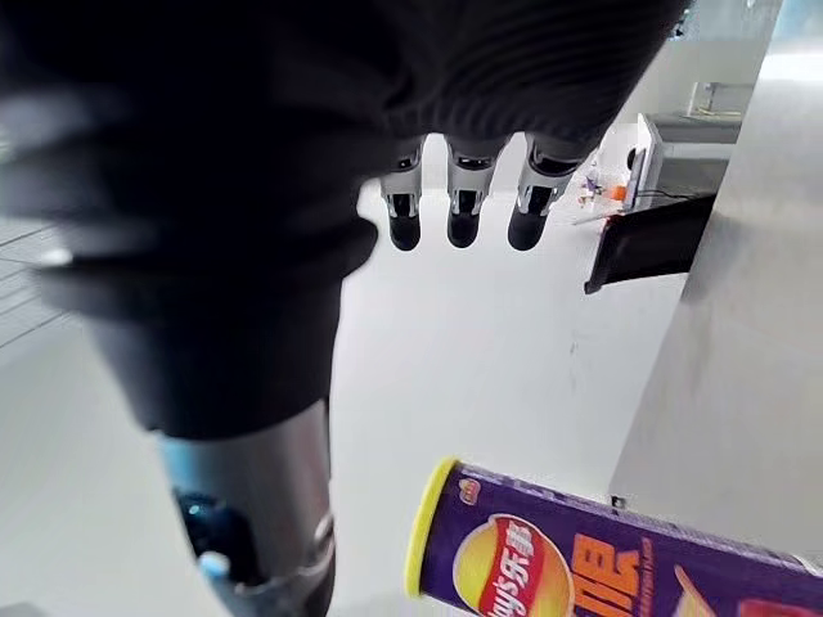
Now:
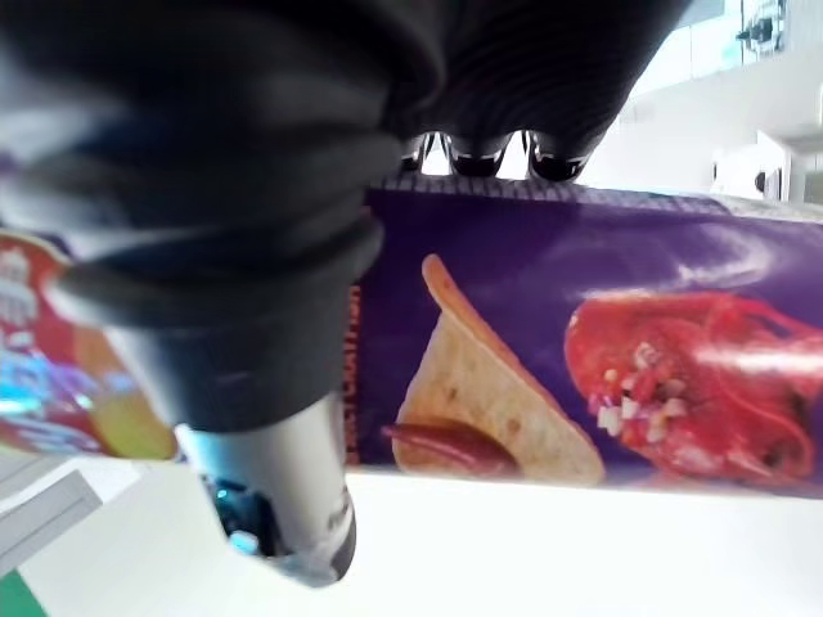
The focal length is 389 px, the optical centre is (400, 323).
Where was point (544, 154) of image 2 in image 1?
on the gripper
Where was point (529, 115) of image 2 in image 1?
on the gripper
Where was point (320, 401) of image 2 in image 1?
on the gripper
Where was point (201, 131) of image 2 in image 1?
on the gripper
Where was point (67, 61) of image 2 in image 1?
on the gripper
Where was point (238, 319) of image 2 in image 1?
on the gripper
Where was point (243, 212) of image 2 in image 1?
on the gripper
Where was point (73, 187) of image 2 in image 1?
on the gripper
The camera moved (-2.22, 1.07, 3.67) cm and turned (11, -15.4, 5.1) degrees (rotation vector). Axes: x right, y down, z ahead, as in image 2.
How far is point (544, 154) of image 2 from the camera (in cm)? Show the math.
Same point in image 1: it moves with the camera, so can't triangulate
Depth by eye ≈ 9.5 cm
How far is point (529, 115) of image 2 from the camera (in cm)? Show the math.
Same point in image 1: it moves with the camera, so can't triangulate
Depth by eye ≈ 7.4 cm
